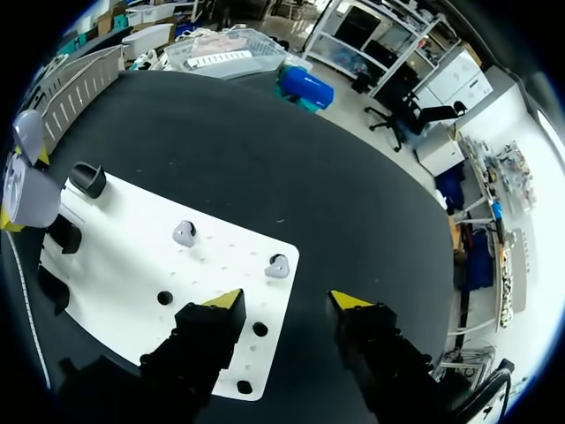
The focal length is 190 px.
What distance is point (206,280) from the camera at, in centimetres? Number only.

13.6

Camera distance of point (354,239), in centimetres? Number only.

20.9

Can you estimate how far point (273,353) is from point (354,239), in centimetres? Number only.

15.2

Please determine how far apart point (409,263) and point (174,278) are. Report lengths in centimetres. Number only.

29.7

